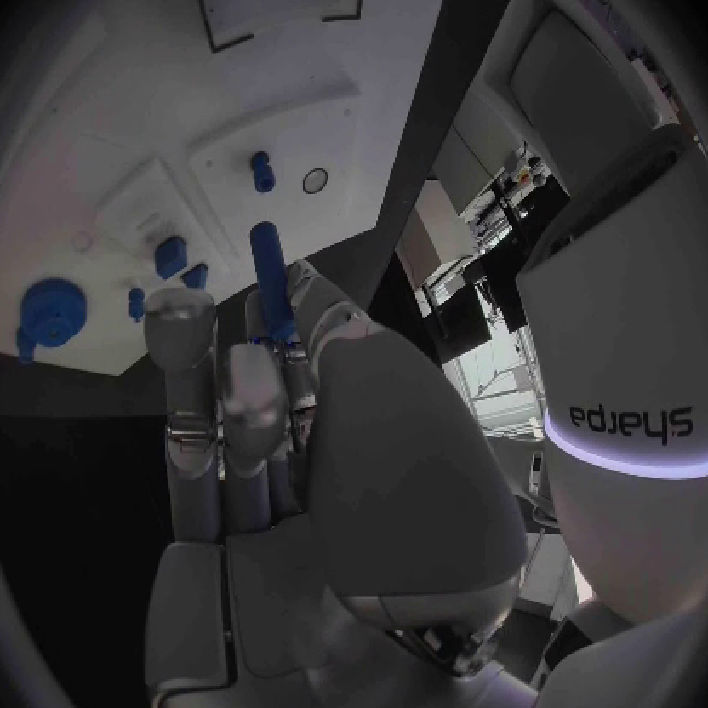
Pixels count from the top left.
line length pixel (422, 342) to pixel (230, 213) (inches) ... 54.3
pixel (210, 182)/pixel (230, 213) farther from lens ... pixel (230, 213)
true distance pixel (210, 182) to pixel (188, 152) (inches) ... 0.9
